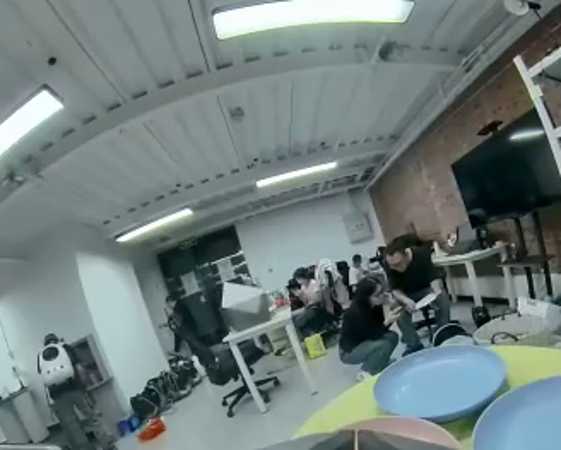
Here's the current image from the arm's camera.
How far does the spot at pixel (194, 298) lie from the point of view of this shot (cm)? 503.2 centimetres.
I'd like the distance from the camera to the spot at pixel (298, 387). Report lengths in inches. 86.5 inches.
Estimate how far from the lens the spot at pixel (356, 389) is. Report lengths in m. 0.461 metres.
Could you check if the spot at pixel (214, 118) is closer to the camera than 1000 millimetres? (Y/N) N.
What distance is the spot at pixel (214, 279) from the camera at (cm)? 508.8 centimetres.
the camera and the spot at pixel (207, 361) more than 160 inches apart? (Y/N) N.
